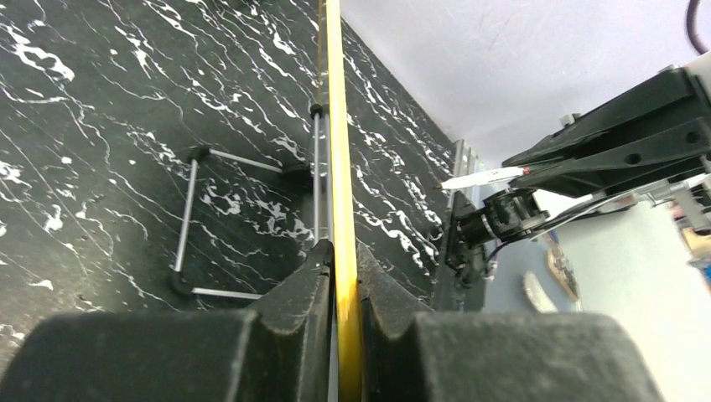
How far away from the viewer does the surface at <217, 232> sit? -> Roughly 358 mm from the viewpoint.
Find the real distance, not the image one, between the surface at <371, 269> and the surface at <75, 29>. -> I'd say 405 mm.
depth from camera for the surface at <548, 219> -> Approximately 587 mm.
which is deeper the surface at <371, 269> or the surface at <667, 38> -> The surface at <667, 38>, by depth.
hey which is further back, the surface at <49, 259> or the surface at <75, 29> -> The surface at <75, 29> is more distant.
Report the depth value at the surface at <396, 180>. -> Around 618 mm.
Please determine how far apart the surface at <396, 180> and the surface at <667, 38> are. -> It comes to 551 mm.
